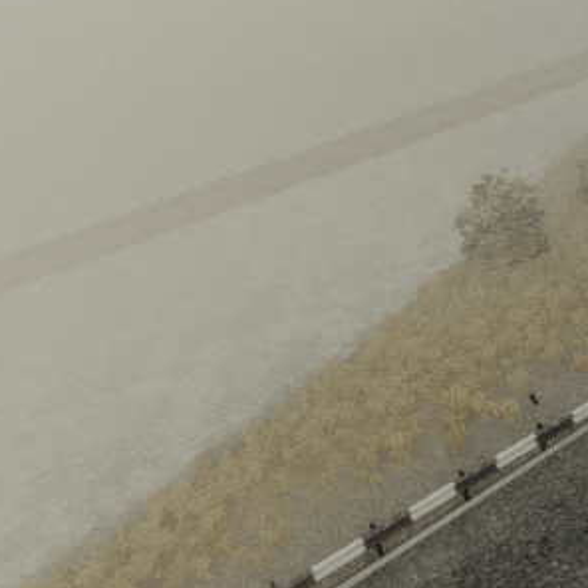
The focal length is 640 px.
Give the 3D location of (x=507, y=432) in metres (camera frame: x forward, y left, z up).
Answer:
(14.63, -4.92, -3.07)

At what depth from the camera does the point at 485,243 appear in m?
20.6

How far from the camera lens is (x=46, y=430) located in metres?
22.7

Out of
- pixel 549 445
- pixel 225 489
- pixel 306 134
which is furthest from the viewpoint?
pixel 306 134

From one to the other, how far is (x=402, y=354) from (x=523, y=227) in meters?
6.48

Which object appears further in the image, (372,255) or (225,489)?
(372,255)

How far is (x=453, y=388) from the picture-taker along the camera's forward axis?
15.5 metres

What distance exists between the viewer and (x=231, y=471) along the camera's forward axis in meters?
16.9

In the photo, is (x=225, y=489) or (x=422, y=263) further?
(x=422, y=263)

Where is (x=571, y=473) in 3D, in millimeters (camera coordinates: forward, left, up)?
(12739, -5555, -3511)

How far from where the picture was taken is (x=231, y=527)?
15107mm

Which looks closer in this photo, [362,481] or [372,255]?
[362,481]

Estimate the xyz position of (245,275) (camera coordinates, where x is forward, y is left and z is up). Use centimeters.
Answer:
(2945, 205, 102)

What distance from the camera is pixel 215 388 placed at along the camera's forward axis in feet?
70.3

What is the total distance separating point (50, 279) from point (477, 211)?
2565cm

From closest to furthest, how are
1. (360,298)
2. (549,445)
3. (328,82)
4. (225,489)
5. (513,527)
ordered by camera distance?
1. (513,527)
2. (549,445)
3. (225,489)
4. (360,298)
5. (328,82)

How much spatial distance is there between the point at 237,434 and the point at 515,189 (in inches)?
481

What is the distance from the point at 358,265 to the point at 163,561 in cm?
1444

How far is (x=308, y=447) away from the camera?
1676cm

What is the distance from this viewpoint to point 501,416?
15140mm

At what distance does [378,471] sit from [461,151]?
26.0 meters

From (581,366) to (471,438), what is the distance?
3.40 meters
